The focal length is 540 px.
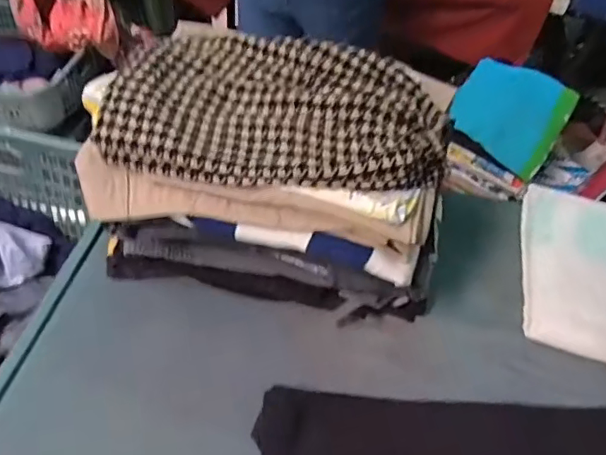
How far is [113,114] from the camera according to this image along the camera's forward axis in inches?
18.31

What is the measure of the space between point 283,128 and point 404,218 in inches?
5.22

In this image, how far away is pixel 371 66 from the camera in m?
0.530

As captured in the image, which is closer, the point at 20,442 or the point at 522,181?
the point at 20,442

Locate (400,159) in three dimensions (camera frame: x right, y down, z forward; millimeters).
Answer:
(81, -57, 444)

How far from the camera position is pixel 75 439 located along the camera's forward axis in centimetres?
56.3

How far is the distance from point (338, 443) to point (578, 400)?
0.305 meters

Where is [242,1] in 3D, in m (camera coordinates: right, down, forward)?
(-0.141, -0.526, 1.247)

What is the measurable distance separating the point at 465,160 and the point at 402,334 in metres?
0.663

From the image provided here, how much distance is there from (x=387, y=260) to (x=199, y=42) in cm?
30.4

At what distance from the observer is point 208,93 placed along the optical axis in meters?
0.510

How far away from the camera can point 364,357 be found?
0.559 metres

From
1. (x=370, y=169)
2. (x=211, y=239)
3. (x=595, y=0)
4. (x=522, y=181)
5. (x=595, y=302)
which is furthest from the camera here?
(x=595, y=0)

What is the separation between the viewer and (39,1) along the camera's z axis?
1.364 meters

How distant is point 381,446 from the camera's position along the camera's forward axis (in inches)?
27.56

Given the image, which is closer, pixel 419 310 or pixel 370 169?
pixel 370 169

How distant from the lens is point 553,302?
613mm

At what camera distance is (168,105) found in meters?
0.485

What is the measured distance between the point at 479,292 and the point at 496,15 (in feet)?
3.673

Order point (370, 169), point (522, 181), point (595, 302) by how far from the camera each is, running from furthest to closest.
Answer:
point (522, 181), point (595, 302), point (370, 169)

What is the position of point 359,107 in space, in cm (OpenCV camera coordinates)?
(5.1, -10.9, 48.5)

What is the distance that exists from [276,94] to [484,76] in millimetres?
910
